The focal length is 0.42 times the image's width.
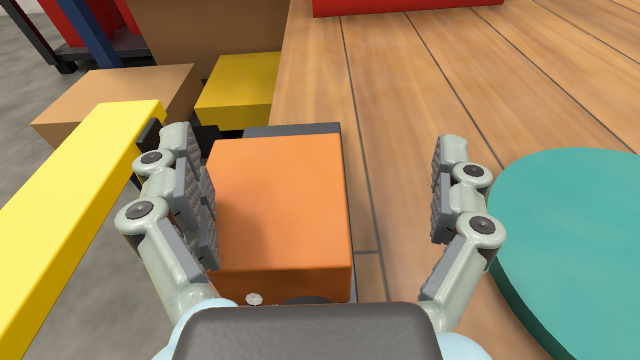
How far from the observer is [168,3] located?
4.807ft

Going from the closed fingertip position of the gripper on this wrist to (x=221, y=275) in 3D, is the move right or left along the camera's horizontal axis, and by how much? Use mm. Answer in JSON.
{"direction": "left", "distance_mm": 47}

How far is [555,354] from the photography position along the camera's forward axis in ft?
0.494

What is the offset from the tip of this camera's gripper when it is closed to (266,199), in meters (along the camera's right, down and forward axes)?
(-0.030, 0.024, 0.015)

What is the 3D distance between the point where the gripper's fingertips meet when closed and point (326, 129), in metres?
0.140

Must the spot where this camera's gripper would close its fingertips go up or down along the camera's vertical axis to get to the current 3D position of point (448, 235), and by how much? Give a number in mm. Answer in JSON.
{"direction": "down", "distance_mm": 34}

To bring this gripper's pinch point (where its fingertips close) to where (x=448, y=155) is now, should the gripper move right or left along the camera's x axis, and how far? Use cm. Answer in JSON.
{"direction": "right", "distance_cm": 5.7}

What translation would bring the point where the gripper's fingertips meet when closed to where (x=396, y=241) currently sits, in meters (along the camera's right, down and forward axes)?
(0.057, 0.059, 0.061)

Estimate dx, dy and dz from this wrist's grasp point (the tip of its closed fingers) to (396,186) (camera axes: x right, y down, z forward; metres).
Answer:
(0.067, 0.019, 0.096)

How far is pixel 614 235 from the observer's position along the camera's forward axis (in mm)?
183

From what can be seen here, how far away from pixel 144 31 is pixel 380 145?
6.029 feet

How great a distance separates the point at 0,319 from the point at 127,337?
1.103 meters

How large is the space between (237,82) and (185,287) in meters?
1.519

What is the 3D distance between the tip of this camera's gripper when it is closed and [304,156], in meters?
0.039

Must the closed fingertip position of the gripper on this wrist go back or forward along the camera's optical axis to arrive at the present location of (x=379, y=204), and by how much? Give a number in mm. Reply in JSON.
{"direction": "forward", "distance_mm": 84}

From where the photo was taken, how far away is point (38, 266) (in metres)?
0.128

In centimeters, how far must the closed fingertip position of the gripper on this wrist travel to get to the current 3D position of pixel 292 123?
17.5

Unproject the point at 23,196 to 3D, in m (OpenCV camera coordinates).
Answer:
(-0.168, 0.009, 0.158)

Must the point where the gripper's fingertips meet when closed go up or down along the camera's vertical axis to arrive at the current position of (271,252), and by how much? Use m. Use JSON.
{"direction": "down", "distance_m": 0.049}

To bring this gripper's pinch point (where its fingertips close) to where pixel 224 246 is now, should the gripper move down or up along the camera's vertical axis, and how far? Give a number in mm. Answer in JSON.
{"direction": "down", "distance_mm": 47}
